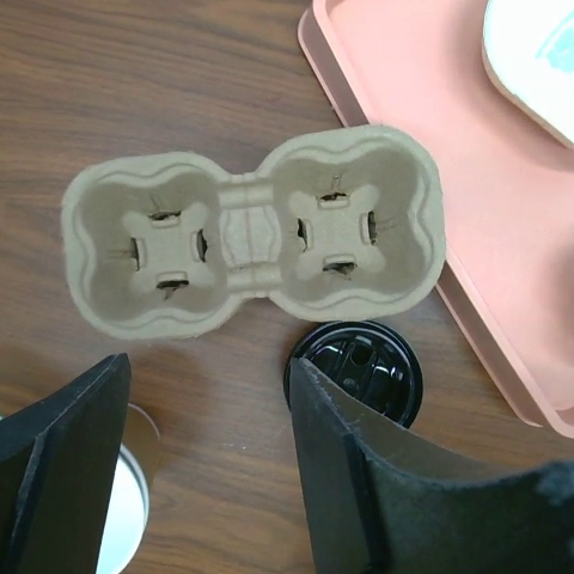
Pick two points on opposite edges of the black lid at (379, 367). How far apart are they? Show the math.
Actual size ≈ 8.0 cm
Opposite edges: (318, 329), (421, 394)
Apparent size = √((421 - 318)² + (394 - 329)²) = 122 px
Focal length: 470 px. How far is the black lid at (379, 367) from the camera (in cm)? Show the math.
Depth = focal length × actual size / apparent size = 470 × 8.0 / 122 = 30.8 cm
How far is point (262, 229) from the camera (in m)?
0.262
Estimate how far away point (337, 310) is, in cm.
25.9
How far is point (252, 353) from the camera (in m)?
0.342
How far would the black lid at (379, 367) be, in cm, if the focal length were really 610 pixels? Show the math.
Depth = focal length × actual size / apparent size = 610 × 8.0 / 122 = 40.0 cm
